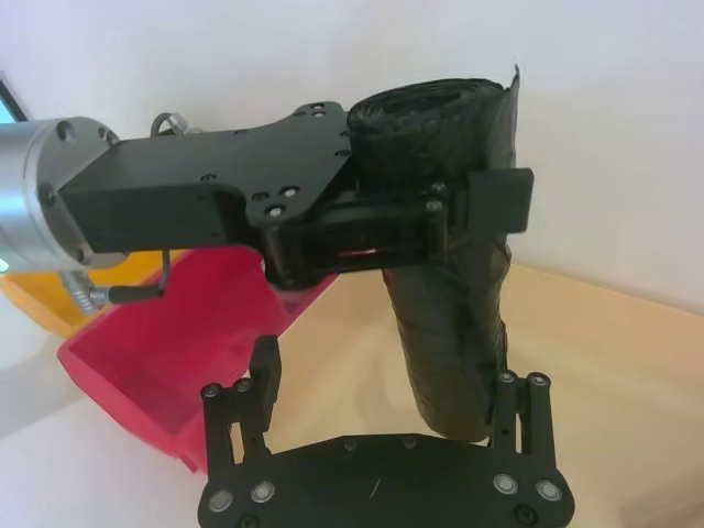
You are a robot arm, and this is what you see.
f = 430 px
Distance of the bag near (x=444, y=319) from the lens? 0.140 m.
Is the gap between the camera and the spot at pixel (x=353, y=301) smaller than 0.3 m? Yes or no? no
